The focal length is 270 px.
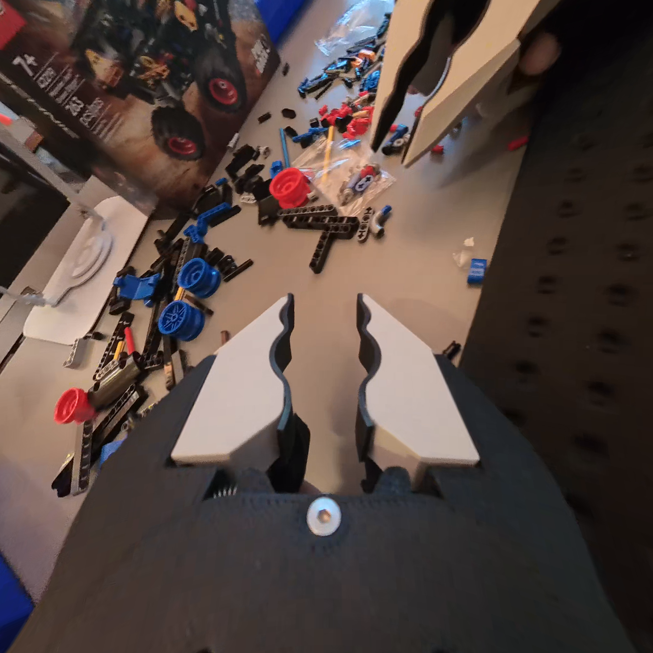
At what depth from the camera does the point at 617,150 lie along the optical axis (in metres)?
0.14

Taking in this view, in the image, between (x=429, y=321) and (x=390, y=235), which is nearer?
(x=429, y=321)

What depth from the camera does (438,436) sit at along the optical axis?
67mm

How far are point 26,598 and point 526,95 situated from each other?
1.646 ft

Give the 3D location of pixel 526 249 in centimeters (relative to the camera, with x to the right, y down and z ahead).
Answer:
(10.0, -3.8, 13.7)

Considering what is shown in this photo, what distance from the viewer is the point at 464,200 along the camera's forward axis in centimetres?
18.1

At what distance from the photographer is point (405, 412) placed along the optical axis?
0.07 m

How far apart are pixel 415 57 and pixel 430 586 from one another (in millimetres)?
213

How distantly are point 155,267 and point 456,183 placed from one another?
0.939ft

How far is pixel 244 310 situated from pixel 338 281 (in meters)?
0.08

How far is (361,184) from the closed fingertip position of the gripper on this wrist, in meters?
0.12

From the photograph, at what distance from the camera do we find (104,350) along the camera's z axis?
11.00 inches

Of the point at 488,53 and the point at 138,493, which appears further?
the point at 488,53

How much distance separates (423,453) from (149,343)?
10.15 inches

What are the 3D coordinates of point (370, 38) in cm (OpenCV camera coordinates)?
(4.7, -31.0, 29.4)

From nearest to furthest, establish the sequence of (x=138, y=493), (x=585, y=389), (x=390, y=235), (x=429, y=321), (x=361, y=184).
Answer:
(x=138, y=493)
(x=585, y=389)
(x=429, y=321)
(x=390, y=235)
(x=361, y=184)

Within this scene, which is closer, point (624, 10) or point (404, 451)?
point (404, 451)

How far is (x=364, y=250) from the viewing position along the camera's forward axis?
0.20 m

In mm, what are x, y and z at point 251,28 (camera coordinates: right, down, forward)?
(-88, -349, 322)

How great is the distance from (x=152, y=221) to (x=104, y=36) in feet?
0.54

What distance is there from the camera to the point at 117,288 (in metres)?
0.30

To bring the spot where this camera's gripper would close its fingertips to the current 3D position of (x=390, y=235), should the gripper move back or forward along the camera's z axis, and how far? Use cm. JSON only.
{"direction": "forward", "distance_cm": 4.3}

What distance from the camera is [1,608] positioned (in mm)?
182

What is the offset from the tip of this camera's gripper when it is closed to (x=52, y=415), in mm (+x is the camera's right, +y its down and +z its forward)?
(-273, 104, 121)

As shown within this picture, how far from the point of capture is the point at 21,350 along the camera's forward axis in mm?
350

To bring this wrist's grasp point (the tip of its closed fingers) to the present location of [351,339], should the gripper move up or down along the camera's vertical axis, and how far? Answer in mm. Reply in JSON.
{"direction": "down", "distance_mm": 24}

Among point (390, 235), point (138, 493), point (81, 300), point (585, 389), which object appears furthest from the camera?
point (81, 300)
